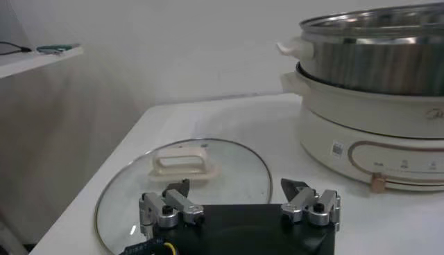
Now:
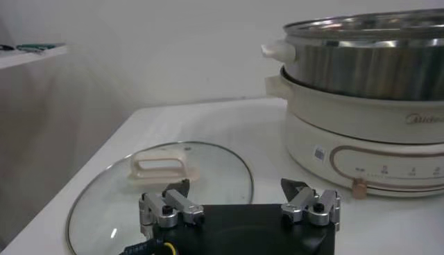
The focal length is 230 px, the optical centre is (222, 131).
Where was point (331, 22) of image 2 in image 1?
[347, 17]
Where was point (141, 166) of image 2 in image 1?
[162, 163]
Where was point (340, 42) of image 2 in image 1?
[358, 39]
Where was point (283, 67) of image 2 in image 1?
[298, 64]
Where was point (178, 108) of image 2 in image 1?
[191, 105]
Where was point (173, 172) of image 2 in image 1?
[193, 168]
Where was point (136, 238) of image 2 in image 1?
hidden
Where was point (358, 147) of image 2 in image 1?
[376, 142]
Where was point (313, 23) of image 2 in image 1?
[329, 18]
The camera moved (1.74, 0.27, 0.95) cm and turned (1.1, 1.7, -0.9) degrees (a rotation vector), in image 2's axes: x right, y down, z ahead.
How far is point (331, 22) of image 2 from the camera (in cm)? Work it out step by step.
In image 1: (347, 17)
Lens distortion: small
With the camera's turn undone = (347, 17) rotated by (-1.1, -1.7, 0.9) degrees = (339, 26)
Parallax in x = 339 - 331 = 8 px, too small to triangulate
Estimated depth: about 43.7 cm
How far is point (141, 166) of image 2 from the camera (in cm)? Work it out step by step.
In image 1: (162, 163)
Lens distortion: small
With the camera's turn undone = (162, 163) rotated by (-1.1, -1.7, 0.9) degrees = (154, 167)
Parallax in x = 154 - 141 = 13 px
Pixels from centre = 154 - 222 = -68 px
Depth = (focal length * move right - pixels from centre * move ahead) / parallax = (230 * 1.74 - (-68) * 0.95) / 13 = (400.2 - (-64.6)) / 13 = 464.8 / 13 = 35.8 cm
